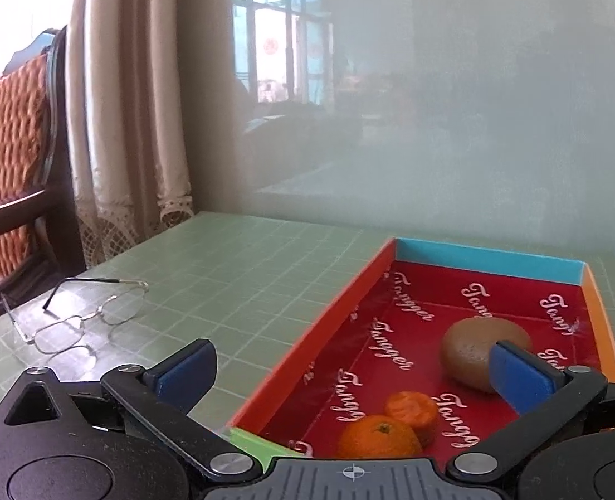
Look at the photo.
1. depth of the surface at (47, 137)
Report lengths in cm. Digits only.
67.1
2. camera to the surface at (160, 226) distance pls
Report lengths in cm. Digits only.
68.4
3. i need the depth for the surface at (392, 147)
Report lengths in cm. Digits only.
52.8
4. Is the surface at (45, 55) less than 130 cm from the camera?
yes
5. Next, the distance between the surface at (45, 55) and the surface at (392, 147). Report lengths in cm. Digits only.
71.5
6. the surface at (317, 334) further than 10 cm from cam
yes
